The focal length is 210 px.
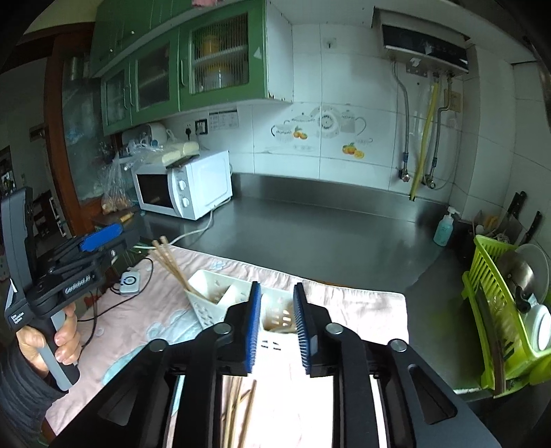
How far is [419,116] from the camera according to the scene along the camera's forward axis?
0.666 meters

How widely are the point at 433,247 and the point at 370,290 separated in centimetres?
42.2

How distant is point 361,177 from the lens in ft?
2.968

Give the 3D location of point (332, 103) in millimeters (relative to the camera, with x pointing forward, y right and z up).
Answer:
(798, 243, 523)

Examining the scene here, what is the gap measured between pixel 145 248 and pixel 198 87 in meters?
0.660

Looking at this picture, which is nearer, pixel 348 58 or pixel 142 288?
pixel 142 288

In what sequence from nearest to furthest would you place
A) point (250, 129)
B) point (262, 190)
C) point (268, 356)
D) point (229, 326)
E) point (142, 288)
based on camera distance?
point (229, 326)
point (268, 356)
point (142, 288)
point (250, 129)
point (262, 190)

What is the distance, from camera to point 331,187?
96.2 cm

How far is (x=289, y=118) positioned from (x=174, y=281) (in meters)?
0.811

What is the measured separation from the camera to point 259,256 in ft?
2.172

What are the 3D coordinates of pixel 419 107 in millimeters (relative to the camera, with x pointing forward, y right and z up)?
(648, 603, 497)

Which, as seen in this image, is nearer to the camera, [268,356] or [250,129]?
[268,356]

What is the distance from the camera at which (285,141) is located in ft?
3.122

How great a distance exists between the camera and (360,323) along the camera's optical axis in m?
0.411

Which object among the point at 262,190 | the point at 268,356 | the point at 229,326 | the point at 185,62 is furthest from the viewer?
the point at 262,190

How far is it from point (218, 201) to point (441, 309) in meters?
0.986

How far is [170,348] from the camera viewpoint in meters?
0.060

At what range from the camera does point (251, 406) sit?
0.260m

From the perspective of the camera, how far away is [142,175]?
0.883m

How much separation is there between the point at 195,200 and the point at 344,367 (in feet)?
2.862

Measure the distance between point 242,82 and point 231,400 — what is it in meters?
0.853

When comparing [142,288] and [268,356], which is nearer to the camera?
[268,356]

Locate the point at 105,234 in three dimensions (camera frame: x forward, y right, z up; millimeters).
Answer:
(197, -204, -9)
